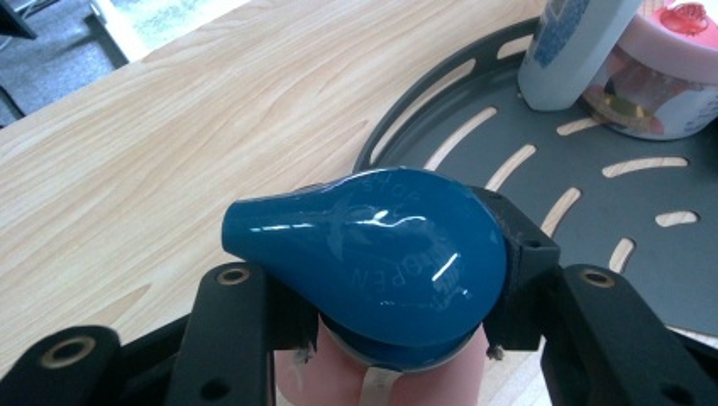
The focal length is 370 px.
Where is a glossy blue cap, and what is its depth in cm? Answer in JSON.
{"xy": [373, 254], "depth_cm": 7.3}
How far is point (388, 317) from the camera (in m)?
0.072
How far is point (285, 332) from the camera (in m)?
0.083
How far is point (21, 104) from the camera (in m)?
1.186
